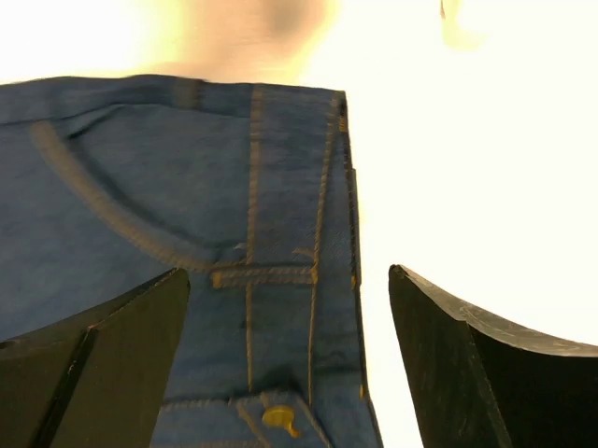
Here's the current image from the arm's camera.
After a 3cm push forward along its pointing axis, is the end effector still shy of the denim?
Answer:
yes
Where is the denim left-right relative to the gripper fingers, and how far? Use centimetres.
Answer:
From here, 9.0cm to the left.
